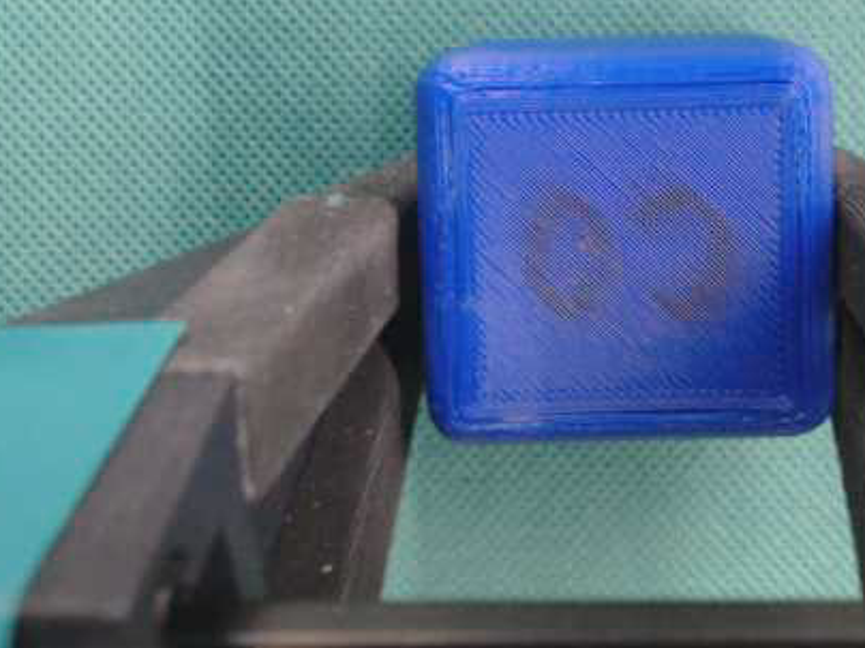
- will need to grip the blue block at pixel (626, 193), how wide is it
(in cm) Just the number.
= 3.9
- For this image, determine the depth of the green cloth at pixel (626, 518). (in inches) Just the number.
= 6.9
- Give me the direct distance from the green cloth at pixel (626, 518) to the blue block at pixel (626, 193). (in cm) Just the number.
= 6.4
